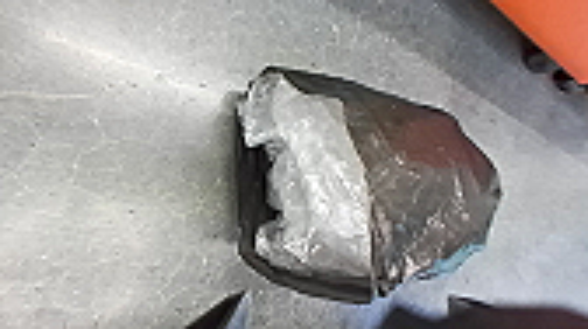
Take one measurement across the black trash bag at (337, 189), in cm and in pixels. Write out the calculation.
Real size ~ 30.9 cm
Edges: (240, 158), (483, 236)
Apparent size = sqrt((483 - 240)**2 + (236 - 158)**2) = 255 px
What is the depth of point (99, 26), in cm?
39.4
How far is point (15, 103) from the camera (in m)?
0.349
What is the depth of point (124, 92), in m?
0.404
